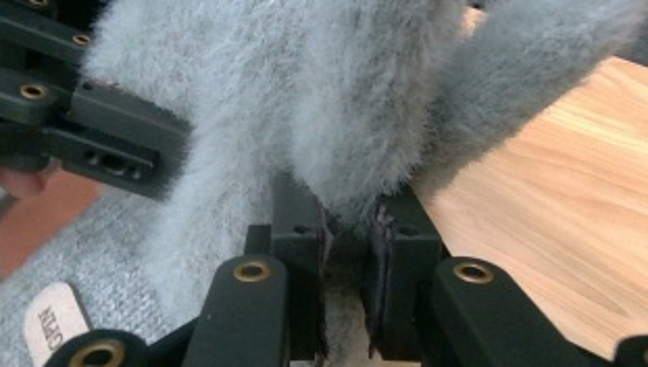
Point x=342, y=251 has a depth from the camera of 9 centimetres.
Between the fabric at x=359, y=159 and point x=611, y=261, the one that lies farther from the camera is point x=611, y=261.
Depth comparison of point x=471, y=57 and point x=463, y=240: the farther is point x=463, y=240.
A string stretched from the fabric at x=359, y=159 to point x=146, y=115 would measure 7 centimetres.
